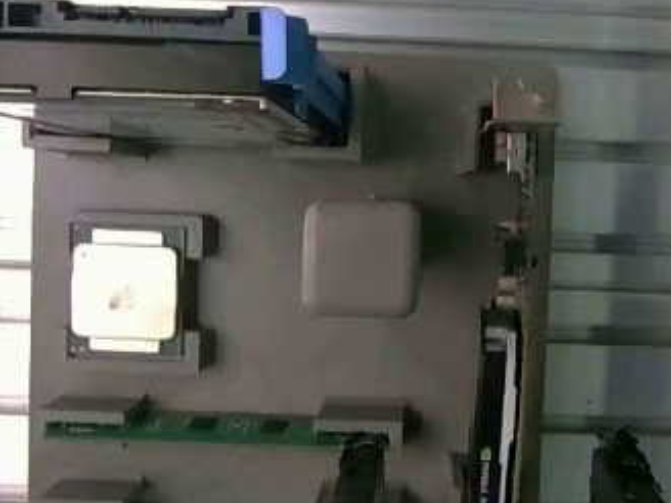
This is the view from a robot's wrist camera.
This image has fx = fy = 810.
<question>How far does pixel (285, 307) lie from the point of view of this shot, in m?</question>
<answer>Approx. 0.350 metres.</answer>
<question>I'm trying to figure out if pixel (311, 250) or pixel (440, 23) is closer to the camera. Which?</question>
<answer>Pixel (311, 250).</answer>
<question>Could you estimate how far pixel (207, 322) is from the camera, in m?</question>
<answer>Approx. 0.353 metres.</answer>
<question>Depth reading at pixel (254, 246), in m?</question>
<answer>Approx. 0.349 metres.</answer>
<question>Pixel (264, 217) — depth, in m?</question>
<answer>Approx. 0.348 metres.</answer>
<question>How far back from the lens is pixel (140, 152), in m?</question>
<answer>Approx. 0.345 metres.</answer>
<question>Could you work out the distance between pixel (311, 250) and pixel (264, 217), in m?</question>
<answer>Approx. 0.145 metres.</answer>
